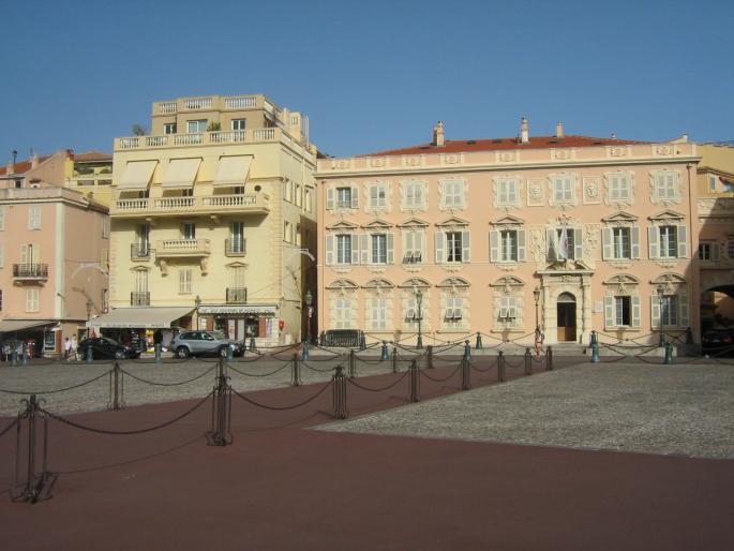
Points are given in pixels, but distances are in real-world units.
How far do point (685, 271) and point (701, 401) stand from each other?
28.0 meters

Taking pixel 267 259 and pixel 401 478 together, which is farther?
pixel 267 259

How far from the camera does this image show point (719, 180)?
58688 mm

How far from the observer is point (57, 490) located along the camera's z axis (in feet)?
29.3

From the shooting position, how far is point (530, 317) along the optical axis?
45.8 m

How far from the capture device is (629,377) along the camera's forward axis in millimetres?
25516

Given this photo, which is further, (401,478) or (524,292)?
(524,292)

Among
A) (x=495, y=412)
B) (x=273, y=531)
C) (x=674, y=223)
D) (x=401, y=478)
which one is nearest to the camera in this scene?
(x=273, y=531)

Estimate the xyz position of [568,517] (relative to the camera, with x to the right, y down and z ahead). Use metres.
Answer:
(1.84, 2.20, 7.69)

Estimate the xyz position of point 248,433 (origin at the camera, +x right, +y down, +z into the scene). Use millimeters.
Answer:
(-1851, 2460, 13125)

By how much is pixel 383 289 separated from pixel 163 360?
1391cm

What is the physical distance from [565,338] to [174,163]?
80.6ft

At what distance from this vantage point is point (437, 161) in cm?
4747

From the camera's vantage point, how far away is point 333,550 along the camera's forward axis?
6672 millimetres

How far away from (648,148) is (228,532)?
42.2 metres

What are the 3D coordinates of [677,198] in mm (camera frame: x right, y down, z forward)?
(16503, -4069, 44781)

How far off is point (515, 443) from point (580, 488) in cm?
321

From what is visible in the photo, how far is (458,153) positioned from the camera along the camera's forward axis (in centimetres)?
4709

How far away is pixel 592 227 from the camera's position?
4544cm

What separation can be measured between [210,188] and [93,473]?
40.0 metres

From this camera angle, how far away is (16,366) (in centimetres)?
3741

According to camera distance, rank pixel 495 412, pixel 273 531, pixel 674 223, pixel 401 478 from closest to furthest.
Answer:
pixel 273 531
pixel 401 478
pixel 495 412
pixel 674 223

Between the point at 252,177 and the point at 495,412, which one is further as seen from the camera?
the point at 252,177
